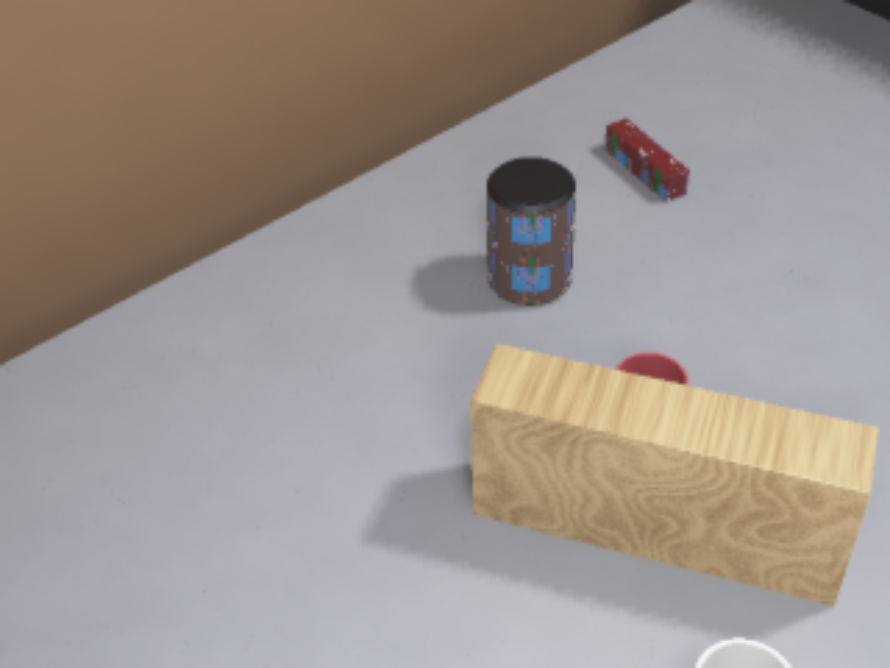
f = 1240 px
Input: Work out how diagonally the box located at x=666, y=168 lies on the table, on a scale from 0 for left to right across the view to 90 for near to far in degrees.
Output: roughly 60°
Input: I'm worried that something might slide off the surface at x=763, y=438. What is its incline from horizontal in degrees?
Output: roughly 0°
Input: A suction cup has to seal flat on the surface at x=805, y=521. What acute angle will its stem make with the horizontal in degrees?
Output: roughly 0°
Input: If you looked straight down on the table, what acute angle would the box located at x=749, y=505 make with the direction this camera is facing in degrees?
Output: roughly 69°
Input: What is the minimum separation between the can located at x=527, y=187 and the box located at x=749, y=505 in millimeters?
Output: roughly 169 mm
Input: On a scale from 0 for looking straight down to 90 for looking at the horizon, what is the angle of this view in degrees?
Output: roughly 46°
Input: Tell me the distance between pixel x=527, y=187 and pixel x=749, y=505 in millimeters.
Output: roughly 336 mm
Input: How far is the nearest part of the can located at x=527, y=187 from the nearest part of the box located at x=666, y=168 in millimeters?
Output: roughly 133 mm
